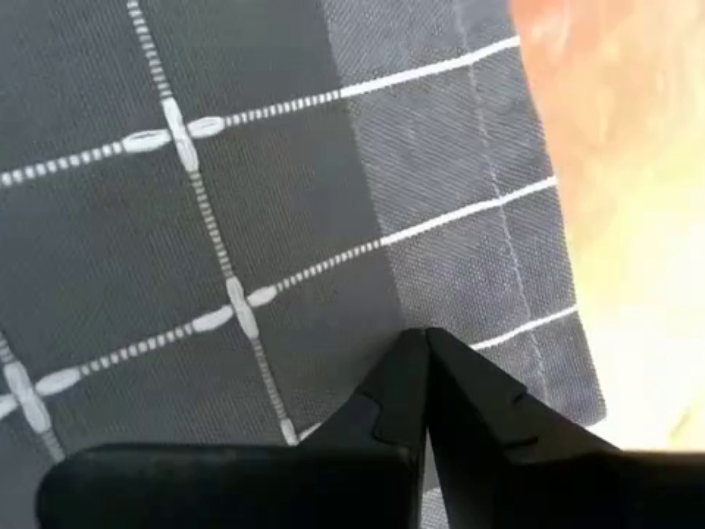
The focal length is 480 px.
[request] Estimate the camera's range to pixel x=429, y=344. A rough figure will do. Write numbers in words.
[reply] Four inches
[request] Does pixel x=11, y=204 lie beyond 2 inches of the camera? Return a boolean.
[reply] True
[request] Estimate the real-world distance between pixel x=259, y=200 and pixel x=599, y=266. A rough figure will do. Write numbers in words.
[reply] Four inches
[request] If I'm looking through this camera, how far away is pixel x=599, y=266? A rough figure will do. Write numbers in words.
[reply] Five inches
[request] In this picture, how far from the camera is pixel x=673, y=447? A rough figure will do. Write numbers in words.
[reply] Seven inches
